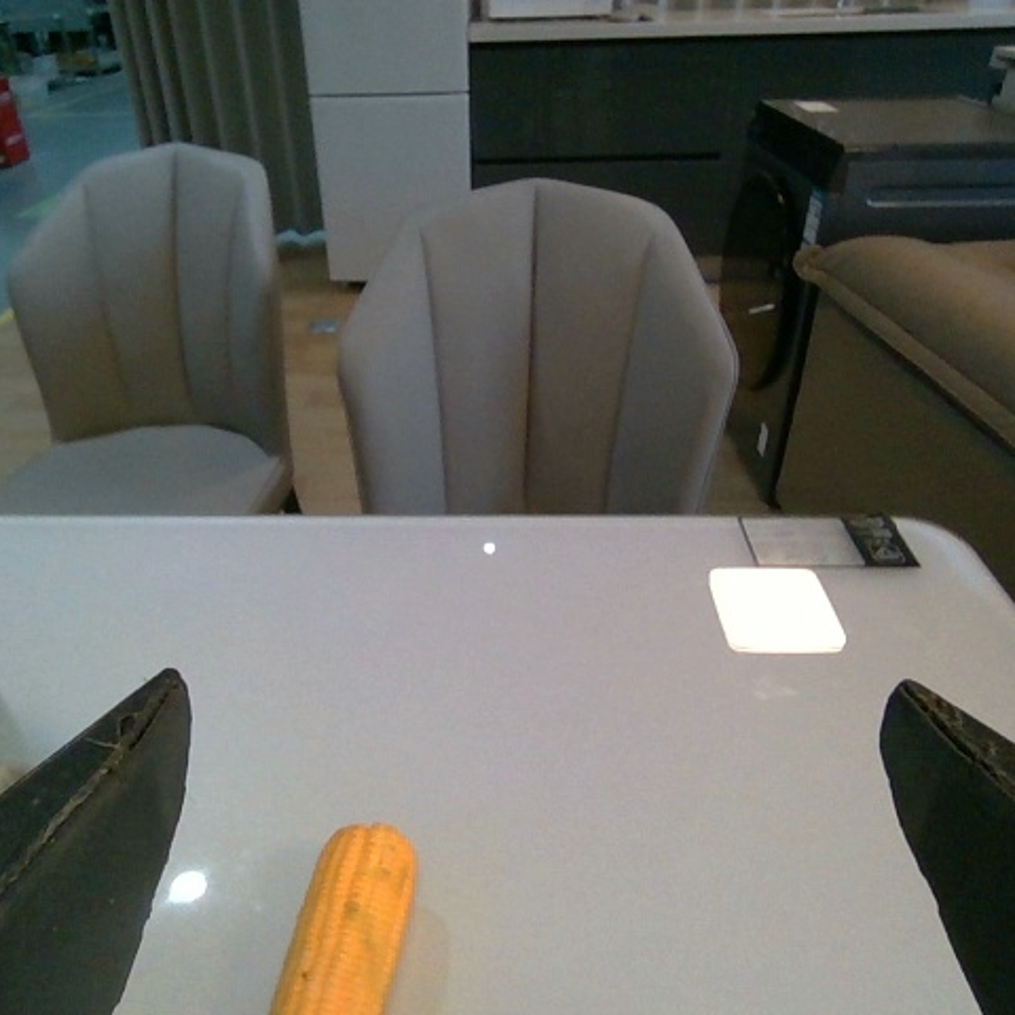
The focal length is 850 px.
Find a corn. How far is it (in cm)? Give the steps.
Position in the image: (345, 946)
Edges: (300, 911), (402, 940)
Apparent size = √((402 - 300)² + (940 - 911)²) = 106 px
Physical size ≈ 4.9 cm
Distance = focal length × physical size / apparent size = 850 × 4.9 / 106 = 39.3 cm
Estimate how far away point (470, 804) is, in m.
0.514
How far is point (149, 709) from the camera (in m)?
0.090
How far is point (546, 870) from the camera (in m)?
0.471
